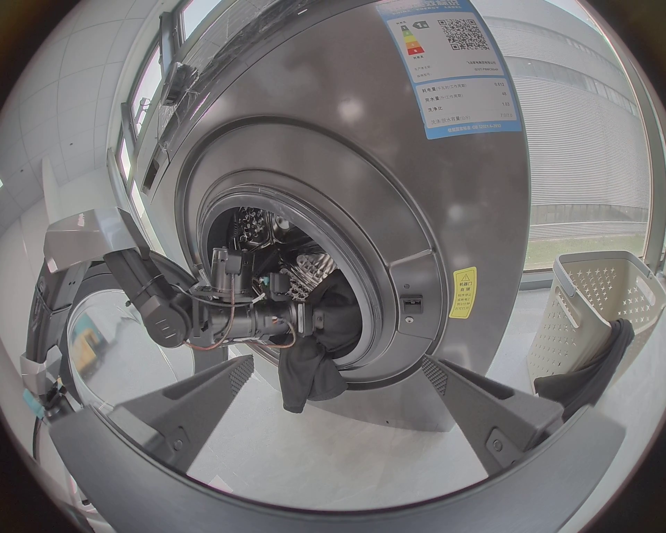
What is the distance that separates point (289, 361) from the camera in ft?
0.940

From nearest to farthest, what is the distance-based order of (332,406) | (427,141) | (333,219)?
(427,141)
(333,219)
(332,406)

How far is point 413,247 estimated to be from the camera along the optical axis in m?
0.136

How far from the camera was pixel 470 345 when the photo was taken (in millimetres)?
154

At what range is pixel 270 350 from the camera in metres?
0.379

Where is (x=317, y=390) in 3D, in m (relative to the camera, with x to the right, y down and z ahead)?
(-0.028, 0.223, 0.284)

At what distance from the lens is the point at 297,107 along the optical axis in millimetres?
106

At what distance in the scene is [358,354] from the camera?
0.239 metres

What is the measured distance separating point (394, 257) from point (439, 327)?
0.089 metres

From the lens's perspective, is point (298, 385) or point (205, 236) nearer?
point (205, 236)

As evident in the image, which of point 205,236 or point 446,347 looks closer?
point 446,347

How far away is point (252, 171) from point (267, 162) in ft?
0.081

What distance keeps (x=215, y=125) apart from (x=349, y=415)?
0.662 m

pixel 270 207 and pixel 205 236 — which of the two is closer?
pixel 270 207

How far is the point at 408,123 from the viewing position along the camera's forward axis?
89 millimetres

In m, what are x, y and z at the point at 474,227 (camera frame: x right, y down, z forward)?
(0.098, -0.027, 0.105)

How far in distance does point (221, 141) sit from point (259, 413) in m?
0.769

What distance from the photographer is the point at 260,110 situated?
4.52 inches

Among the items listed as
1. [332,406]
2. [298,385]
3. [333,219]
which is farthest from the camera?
[332,406]

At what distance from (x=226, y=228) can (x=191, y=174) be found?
10.9 cm

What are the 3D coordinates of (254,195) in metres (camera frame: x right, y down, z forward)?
(-0.081, -0.072, 0.168)

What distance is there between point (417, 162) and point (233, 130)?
169 mm

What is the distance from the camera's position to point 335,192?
14.1 cm
